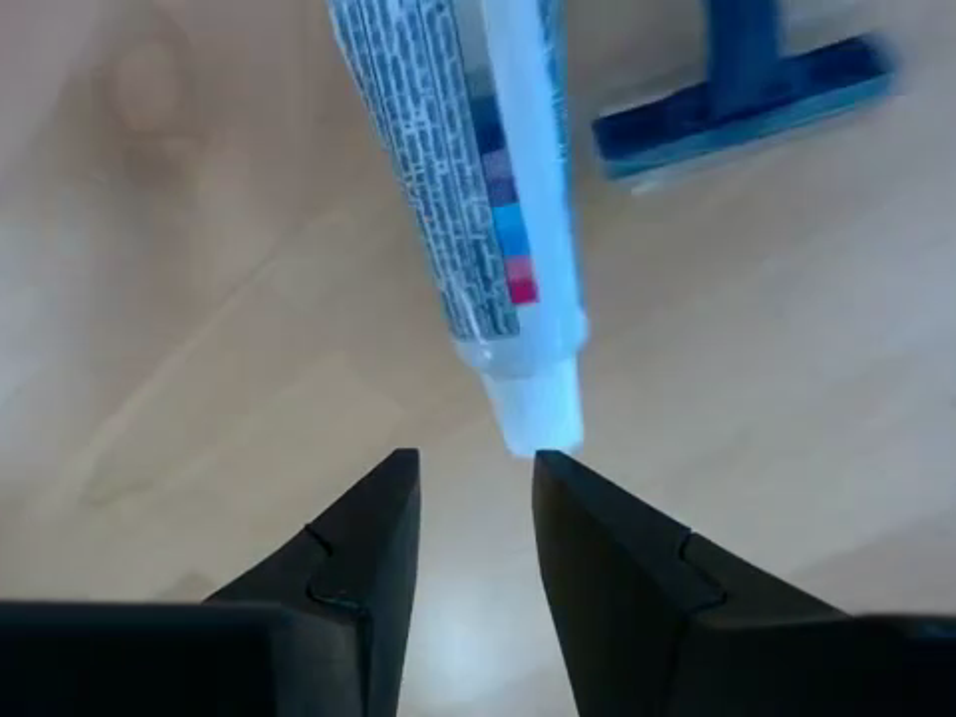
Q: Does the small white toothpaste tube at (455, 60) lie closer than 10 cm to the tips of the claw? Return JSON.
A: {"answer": true}
